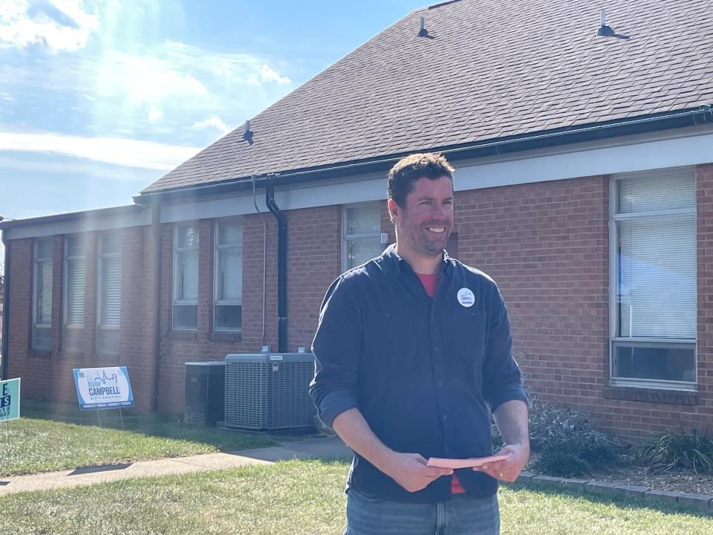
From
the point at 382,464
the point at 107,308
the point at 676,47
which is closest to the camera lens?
the point at 382,464

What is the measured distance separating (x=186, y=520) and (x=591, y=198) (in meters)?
5.93

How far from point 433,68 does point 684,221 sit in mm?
6617

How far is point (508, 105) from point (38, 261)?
12.3 metres

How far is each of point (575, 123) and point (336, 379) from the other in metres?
8.28

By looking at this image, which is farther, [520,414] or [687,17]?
[687,17]

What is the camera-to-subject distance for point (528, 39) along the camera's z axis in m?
14.6

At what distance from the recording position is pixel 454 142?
11.9m

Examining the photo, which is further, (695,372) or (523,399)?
(695,372)

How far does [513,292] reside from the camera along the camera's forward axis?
1132 cm

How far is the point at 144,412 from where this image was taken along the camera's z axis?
16.4 m

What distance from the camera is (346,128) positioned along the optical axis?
48.5ft

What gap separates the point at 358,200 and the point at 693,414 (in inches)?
223

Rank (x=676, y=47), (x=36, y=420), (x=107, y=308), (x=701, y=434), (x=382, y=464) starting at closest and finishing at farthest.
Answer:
(x=382, y=464), (x=701, y=434), (x=676, y=47), (x=36, y=420), (x=107, y=308)

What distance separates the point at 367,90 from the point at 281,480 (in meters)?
9.16

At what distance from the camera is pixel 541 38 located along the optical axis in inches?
566

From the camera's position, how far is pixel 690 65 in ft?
35.0

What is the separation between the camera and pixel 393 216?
10.8 ft

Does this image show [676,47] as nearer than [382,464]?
No

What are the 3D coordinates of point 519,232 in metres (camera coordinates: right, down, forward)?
(1.97, -0.42, 11.25)

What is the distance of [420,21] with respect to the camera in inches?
714

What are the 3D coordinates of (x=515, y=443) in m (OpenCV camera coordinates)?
(0.52, 0.58, 3.04)

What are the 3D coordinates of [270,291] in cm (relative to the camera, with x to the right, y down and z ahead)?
(-135, 38, 1466)
